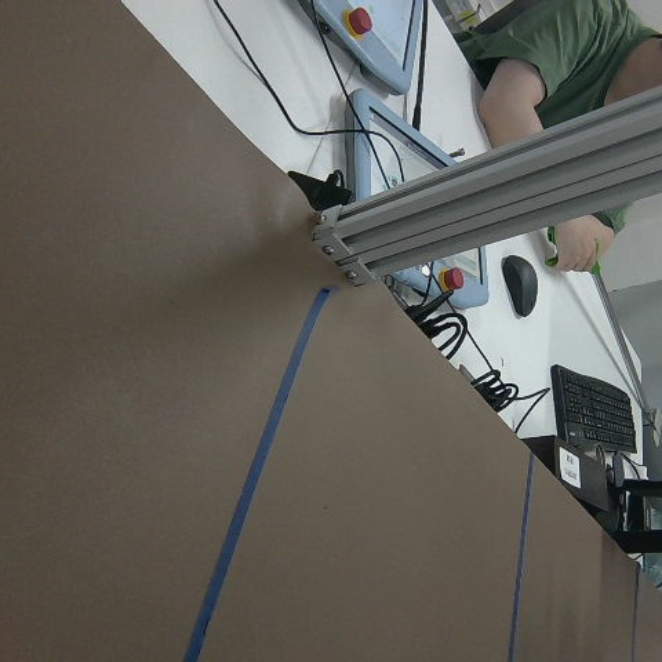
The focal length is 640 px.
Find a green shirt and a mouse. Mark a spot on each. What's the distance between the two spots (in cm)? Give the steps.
Green shirt: at (578, 42), depth ≈ 116.9 cm
Mouse: at (520, 276), depth ≈ 108.8 cm
Gap across the image ≈ 45.1 cm
Depth gap = 116.9 − 108.8 = 8.1 cm
Distance = √(gap across the image² + depth gap²) = √(45.1² + 8.1²) = 45.8 cm
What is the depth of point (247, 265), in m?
0.463
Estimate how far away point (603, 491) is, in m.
1.112
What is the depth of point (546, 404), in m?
1.147
